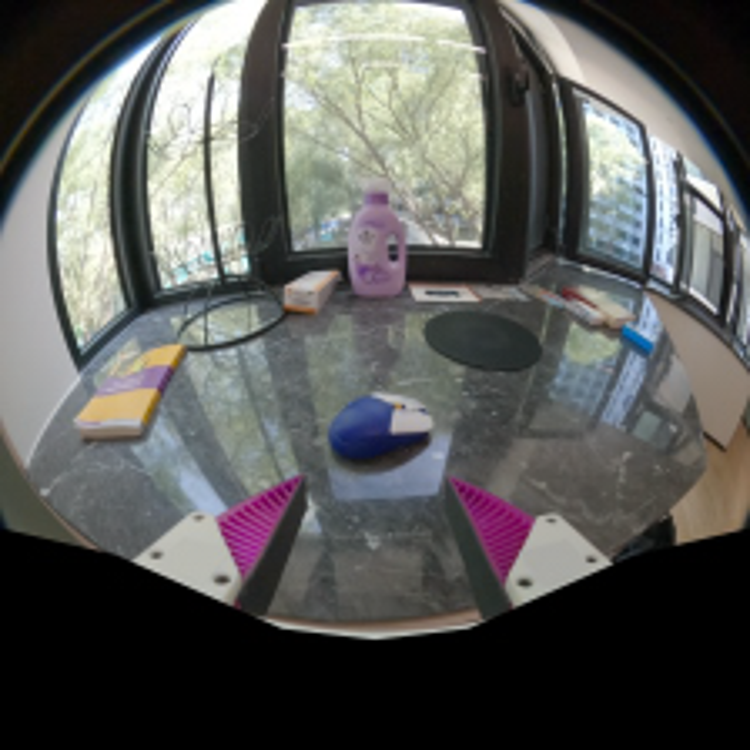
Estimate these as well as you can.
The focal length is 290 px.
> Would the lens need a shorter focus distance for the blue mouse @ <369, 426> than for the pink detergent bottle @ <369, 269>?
Yes.
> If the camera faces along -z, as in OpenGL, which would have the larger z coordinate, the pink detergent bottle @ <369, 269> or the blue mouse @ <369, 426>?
The blue mouse.
